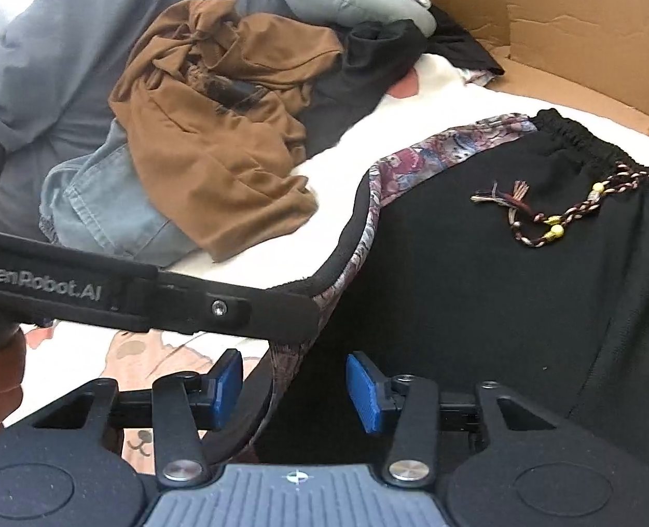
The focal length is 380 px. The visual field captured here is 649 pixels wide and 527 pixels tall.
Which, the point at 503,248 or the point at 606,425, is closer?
the point at 606,425

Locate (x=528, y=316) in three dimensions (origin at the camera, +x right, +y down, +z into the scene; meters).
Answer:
(0.151, 0.038, 0.253)

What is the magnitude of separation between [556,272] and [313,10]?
477mm

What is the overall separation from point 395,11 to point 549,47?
0.273m

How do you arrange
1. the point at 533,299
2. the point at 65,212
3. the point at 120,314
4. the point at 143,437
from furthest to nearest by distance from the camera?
the point at 65,212, the point at 143,437, the point at 533,299, the point at 120,314

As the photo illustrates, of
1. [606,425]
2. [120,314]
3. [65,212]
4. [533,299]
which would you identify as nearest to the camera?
[120,314]

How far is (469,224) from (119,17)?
1.810 feet

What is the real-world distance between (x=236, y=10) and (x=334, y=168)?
0.283m

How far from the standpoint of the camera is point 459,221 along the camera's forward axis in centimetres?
33.4

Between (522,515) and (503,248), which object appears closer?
(522,515)

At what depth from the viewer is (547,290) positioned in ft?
0.850

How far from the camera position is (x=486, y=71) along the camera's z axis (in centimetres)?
51.9

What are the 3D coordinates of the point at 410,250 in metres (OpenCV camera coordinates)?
(0.075, -0.011, 0.331)

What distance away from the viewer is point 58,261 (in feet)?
0.252

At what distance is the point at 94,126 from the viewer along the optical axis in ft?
1.557

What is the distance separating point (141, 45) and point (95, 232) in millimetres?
287

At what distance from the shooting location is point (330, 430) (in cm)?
24.9

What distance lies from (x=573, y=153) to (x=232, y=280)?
37.6 cm

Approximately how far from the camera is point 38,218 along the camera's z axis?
459mm

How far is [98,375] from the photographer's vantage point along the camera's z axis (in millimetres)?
349

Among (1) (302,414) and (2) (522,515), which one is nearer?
(2) (522,515)

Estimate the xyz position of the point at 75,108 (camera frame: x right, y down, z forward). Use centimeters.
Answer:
(-37.0, -23.6, 45.7)

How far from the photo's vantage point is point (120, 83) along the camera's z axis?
17.80 inches
